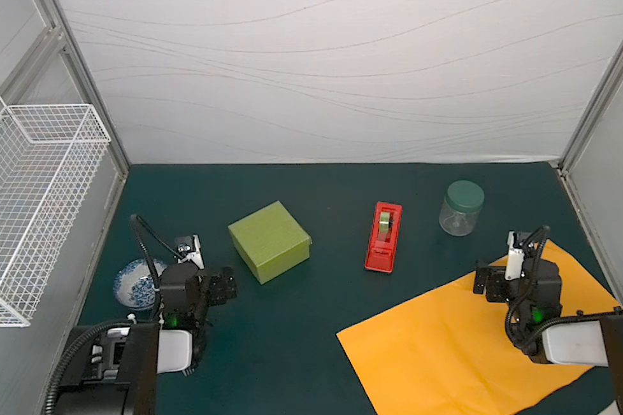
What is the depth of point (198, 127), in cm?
116.5
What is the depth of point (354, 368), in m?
0.888
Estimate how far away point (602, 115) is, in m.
1.132
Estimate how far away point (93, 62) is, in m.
1.022
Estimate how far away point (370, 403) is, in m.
0.851
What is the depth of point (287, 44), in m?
1.008
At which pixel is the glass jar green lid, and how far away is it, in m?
(461, 203), 1.035 m
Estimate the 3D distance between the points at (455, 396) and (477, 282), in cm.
21.6
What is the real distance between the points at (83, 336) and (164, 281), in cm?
25.0
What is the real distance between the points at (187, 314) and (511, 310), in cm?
55.3
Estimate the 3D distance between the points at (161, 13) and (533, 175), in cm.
99.4
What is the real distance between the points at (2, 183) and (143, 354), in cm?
47.8
